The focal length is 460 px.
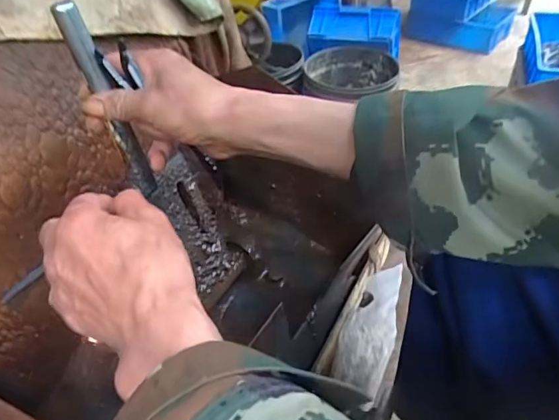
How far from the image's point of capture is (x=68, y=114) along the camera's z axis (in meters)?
0.441

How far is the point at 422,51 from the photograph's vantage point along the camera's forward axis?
2374 millimetres

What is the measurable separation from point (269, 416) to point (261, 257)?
418 millimetres

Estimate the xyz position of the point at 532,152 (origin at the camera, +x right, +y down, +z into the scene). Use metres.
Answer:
(0.152, -0.035, 0.283)

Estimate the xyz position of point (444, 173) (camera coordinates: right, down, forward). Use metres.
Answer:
(0.103, -0.023, 0.291)

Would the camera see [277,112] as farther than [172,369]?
Yes

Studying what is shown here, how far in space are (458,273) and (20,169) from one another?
1.256 feet

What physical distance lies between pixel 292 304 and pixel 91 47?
38.8 centimetres

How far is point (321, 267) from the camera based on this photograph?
0.646m

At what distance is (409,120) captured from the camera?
0.303m

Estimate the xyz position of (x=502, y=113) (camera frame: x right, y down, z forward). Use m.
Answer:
(0.140, -0.060, 0.294)

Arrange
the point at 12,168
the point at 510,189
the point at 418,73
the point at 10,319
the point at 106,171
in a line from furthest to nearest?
1. the point at 418,73
2. the point at 106,171
3. the point at 10,319
4. the point at 12,168
5. the point at 510,189

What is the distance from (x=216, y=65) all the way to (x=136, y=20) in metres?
0.236

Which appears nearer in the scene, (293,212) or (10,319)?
(10,319)

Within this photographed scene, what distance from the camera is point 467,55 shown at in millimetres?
2584

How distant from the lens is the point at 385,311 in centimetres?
60.6

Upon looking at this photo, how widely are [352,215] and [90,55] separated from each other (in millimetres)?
358

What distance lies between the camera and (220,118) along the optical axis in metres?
0.340

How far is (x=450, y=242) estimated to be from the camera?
309 mm

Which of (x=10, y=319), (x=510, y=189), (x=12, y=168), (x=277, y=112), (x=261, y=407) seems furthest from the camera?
(x=10, y=319)

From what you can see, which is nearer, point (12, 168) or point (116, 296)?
point (116, 296)

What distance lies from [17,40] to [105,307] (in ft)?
0.982

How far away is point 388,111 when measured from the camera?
12.48 inches
